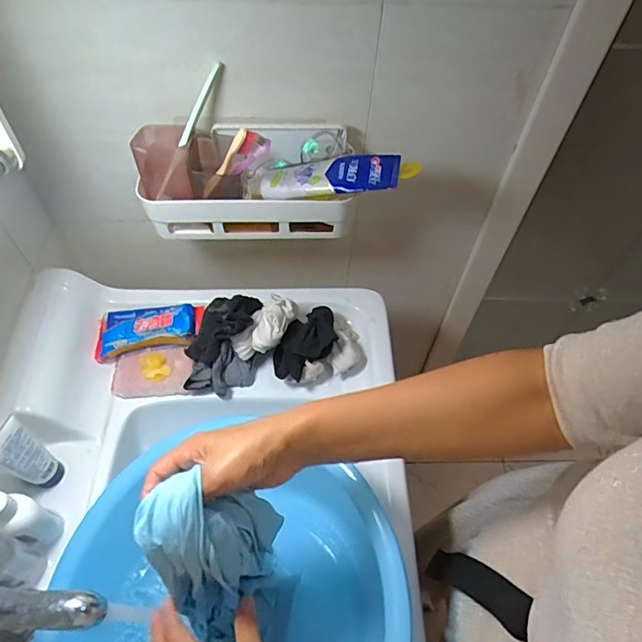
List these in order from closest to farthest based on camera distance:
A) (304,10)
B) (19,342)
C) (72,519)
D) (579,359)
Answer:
(579,359)
(304,10)
(72,519)
(19,342)

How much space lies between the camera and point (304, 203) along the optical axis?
55.8 cm

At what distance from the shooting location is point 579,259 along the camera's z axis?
107.9 cm

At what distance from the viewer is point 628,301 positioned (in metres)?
1.197

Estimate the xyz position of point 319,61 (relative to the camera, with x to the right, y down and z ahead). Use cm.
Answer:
(-0.1, -28.3, 53.4)

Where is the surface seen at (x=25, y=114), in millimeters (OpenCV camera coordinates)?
(-351, -246, 581)

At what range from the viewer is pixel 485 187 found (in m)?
0.697

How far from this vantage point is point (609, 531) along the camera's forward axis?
9.21 inches

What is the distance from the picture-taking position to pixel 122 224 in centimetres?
73.0

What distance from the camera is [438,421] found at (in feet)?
1.215

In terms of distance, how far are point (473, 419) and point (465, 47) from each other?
1.343 feet

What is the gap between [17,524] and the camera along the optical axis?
1.597ft

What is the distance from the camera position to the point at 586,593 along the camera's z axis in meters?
0.235

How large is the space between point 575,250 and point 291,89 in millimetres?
771

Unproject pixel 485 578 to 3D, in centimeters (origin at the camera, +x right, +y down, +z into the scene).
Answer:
(13.9, 21.7, 41.1)

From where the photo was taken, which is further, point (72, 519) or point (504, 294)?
point (504, 294)

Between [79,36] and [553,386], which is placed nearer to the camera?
[553,386]

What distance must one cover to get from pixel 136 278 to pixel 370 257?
39.5cm

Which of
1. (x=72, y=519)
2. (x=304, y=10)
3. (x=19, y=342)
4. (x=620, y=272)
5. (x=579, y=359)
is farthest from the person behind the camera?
(x=620, y=272)

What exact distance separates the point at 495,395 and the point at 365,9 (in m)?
0.410

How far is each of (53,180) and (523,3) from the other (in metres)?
0.605

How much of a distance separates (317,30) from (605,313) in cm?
105.4

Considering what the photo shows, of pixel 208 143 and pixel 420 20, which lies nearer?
pixel 420 20
